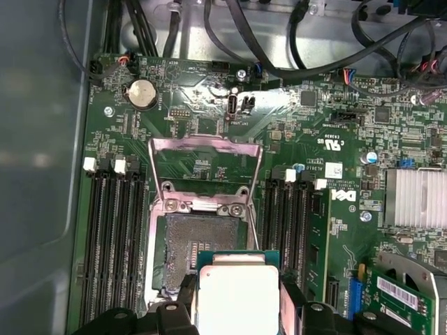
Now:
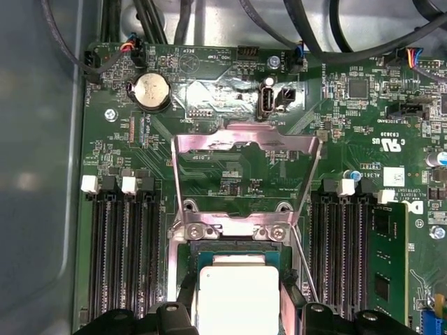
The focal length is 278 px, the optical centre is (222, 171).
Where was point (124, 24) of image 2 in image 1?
[123, 37]
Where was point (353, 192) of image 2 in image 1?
[294, 179]
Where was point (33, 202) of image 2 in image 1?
[47, 174]
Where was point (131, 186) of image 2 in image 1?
[122, 168]
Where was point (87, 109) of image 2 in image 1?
[90, 106]
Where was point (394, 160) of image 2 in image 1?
[335, 157]
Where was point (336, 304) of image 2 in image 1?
[281, 269]
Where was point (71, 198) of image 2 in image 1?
[75, 175]
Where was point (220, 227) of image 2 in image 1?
[191, 203]
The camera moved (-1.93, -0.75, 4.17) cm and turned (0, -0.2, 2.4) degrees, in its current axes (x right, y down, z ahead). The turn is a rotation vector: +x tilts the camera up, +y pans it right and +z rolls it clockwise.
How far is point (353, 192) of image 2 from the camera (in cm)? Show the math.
Same point in image 1: (294, 179)
Lens distortion: small
With the camera's turn undone = (294, 179) rotated by (0, 0.2, -2.4) degrees = (295, 176)
Parallax in x = 295 - 353 = -58 px
Pixels from centre = 295 - 222 = 73 px
Depth = (focal length * move right - pixels from centre * move ahead) / parallax = (278 * (-1.93) - 73 * 4.17) / (-58) = (-536.54 - 304.41) / (-58) = -840.95 / (-58) = 14.5 cm
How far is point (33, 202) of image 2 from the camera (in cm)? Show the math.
Same point in image 1: (47, 174)
Lens distortion: small
With the camera's turn undone = (47, 174) rotated by (0, 0.2, -2.4) degrees = (49, 181)
Parallax in y = 181 - 202 = -21 px
Pixels from centre = 181 - 171 = 10 px
Depth = (focal length * move down - pixels from centre * move ahead) / parallax = (278 * (-0.75) - 10 * 4.17) / (-21) = (-208.5 - 41.7) / (-21) = -250.2 / (-21) = 11.9 cm
